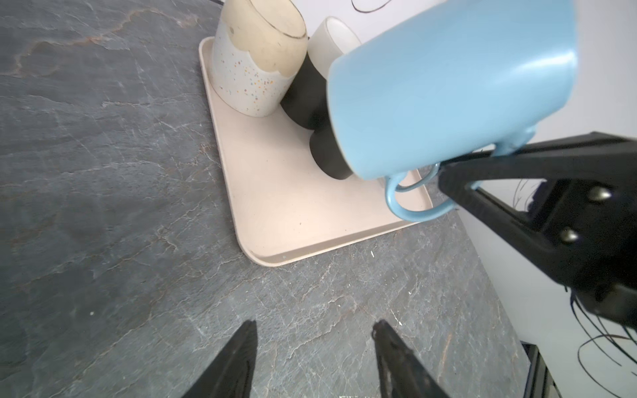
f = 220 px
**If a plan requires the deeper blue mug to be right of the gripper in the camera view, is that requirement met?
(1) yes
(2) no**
(1) yes

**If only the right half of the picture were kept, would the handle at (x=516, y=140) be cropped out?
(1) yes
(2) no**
(2) no

